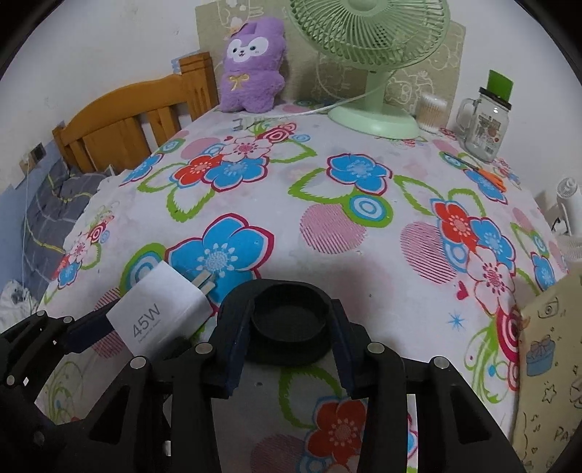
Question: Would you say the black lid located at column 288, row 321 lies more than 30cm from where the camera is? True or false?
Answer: false

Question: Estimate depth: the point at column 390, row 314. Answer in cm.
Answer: Roughly 13.2cm.

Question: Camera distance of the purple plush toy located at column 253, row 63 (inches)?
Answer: Close to 11.8in.

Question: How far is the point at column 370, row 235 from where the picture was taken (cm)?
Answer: Approximately 17.4cm.

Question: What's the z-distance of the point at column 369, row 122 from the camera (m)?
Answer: Depth: 0.297m.

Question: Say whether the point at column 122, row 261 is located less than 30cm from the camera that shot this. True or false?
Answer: true

